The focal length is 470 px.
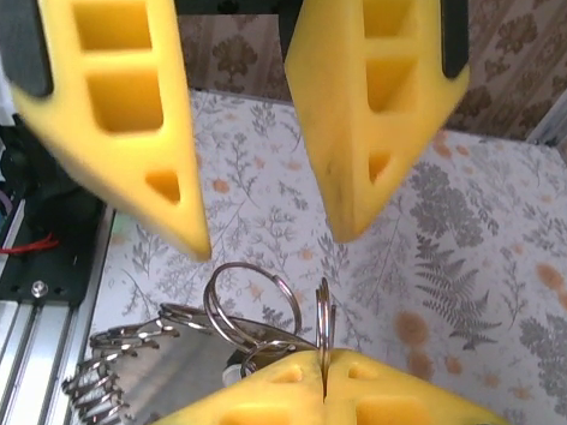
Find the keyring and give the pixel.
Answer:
[323, 322]

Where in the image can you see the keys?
(159, 361)

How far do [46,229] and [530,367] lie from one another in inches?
20.73

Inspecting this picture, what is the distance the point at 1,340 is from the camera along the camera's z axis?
16.29 inches

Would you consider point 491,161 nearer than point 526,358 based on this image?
No

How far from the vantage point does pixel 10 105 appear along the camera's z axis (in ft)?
1.204

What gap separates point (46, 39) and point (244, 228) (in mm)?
471

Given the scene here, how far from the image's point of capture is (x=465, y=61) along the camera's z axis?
8.8 centimetres

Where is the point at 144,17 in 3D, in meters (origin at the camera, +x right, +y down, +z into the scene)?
(-0.023, -0.032, 0.078)

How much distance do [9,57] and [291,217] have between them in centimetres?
49.8

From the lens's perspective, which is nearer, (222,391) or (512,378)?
(222,391)

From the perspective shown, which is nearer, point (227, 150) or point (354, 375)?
point (354, 375)

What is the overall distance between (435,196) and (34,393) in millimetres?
517

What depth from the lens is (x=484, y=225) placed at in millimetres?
636

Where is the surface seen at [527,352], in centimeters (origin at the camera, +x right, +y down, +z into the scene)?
(28.0, 16.0, 52.0)

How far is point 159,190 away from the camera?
3.26 inches

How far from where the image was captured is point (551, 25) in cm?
69.6

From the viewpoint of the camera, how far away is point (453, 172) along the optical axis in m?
0.695

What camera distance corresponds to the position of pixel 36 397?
39.2cm
